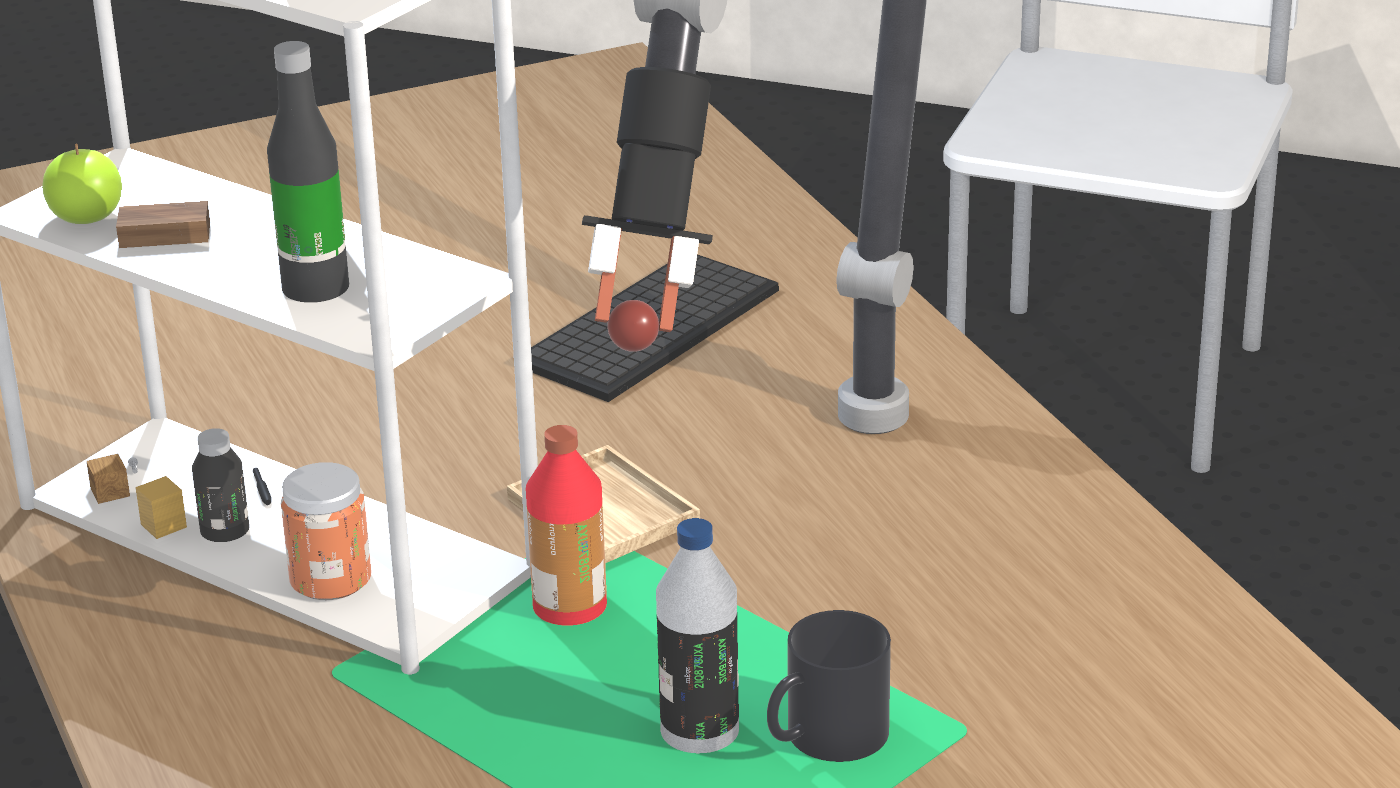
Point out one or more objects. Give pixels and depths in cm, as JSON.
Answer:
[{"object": "bottle", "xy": [219, 488], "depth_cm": 271.3}, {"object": "block", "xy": [161, 507], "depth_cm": 273.9}]

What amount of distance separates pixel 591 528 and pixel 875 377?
435 millimetres

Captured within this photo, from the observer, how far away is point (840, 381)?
301.1cm

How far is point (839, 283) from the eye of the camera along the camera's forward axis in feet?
9.350

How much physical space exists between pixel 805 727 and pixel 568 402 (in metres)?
0.648

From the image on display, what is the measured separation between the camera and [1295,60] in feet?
16.421

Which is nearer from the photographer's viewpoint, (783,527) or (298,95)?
(298,95)

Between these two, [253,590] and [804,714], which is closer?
[804,714]

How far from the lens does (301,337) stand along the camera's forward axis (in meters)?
2.465

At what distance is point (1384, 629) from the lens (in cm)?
383.0

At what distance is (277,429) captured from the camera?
9.676ft

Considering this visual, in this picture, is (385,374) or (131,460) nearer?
(385,374)

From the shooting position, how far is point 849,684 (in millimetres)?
2409

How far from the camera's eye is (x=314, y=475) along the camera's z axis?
2636 mm

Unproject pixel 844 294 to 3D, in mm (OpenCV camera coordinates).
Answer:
(146, -100, 2862)

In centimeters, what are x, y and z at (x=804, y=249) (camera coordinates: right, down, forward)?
(12.1, -16.7, 327.1)

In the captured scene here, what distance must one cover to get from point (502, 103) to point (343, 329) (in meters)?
0.240

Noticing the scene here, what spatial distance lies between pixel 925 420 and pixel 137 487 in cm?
80.4
